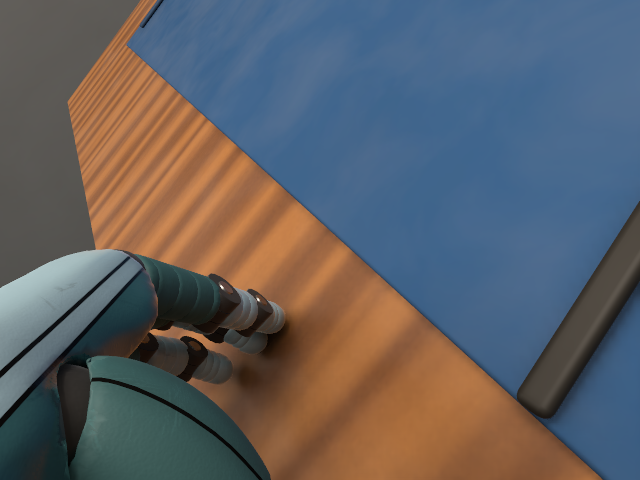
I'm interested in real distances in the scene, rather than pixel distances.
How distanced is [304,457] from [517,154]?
0.113 meters

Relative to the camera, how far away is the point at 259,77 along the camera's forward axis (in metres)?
0.306

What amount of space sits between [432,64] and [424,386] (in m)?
0.127

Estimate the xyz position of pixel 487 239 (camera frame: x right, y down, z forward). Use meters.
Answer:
(0.048, 0.000, 0.142)

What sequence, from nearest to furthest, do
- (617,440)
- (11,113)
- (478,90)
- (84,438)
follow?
(84,438) → (617,440) → (478,90) → (11,113)

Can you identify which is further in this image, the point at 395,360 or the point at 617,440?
the point at 395,360

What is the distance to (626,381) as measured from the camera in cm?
10.3

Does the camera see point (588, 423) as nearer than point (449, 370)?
Yes

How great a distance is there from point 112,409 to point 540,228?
0.112m

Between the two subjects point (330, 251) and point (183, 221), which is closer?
point (330, 251)

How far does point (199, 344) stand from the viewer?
18.1 cm

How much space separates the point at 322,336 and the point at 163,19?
20.66 inches

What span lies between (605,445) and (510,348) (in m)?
0.029

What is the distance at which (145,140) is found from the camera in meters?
0.411

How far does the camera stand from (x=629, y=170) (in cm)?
12.3

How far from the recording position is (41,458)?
6.1cm

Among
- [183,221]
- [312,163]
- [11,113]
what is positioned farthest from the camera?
[11,113]

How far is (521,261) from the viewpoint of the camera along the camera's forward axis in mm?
131

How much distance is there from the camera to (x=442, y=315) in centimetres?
14.0

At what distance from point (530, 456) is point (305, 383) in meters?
0.076

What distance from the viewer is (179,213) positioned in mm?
298

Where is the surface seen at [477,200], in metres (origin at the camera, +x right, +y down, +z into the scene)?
(0.048, -0.012, 0.150)

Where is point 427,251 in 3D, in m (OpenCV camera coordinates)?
(0.034, 0.004, 0.154)
